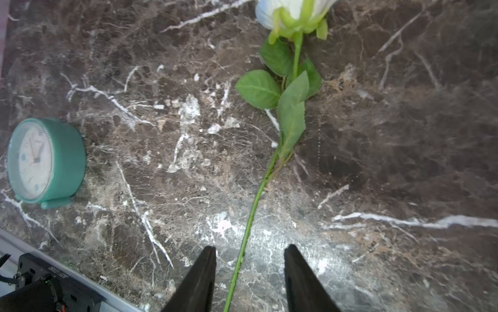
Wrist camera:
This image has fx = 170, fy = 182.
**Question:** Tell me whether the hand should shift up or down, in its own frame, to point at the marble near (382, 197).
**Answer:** You'd move down.

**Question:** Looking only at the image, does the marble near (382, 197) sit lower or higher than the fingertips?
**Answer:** In the image, the marble near (382, 197) appears higher than the fingertips.

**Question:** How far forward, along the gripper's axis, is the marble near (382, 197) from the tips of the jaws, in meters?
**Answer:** Approx. 0.073 m.

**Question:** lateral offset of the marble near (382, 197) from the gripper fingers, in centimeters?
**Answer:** It's 13.0 cm right.

